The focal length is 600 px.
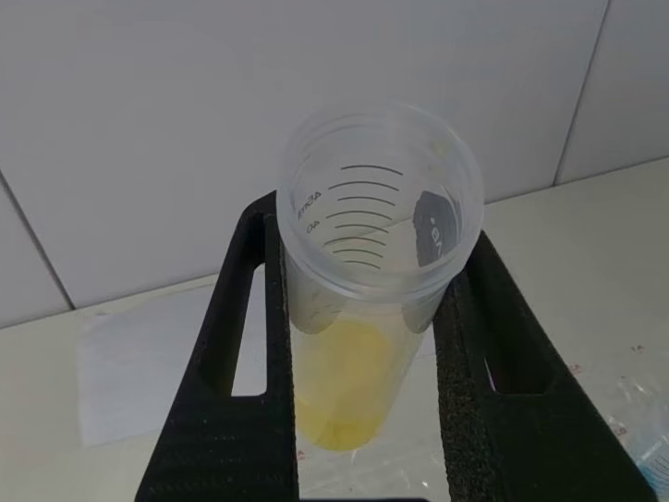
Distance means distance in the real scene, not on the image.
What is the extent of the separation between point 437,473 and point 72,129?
0.951ft

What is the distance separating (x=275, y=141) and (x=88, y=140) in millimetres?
118

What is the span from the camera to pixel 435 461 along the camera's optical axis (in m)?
0.35

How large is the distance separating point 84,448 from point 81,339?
0.08 m

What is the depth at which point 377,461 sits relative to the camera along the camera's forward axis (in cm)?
35.4

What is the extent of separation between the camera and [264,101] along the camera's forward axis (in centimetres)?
36.8

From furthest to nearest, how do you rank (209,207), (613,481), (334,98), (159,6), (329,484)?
(209,207)
(334,98)
(329,484)
(159,6)
(613,481)

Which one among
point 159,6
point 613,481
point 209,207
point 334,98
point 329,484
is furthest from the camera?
point 209,207

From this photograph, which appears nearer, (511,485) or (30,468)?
(511,485)

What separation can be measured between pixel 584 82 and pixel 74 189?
1.208 ft

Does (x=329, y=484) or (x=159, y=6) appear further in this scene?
(x=329, y=484)

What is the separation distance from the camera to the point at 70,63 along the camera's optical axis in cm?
31.2

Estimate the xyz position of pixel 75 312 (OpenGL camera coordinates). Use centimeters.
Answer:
(-19.4, -4.6, -43.7)

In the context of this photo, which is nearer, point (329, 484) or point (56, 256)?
point (329, 484)

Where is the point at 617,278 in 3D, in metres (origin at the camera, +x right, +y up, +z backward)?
(0.207, -0.020, -0.446)

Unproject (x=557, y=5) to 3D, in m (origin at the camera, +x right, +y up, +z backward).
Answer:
(0.145, 0.161, -0.389)

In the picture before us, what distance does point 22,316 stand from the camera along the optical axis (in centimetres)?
42.9

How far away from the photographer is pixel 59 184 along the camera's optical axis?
363 mm

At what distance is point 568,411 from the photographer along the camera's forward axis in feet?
0.25

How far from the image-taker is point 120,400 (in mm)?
382

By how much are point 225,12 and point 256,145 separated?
3.68 inches

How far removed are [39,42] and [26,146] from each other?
6.7 cm

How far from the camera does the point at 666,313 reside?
425mm
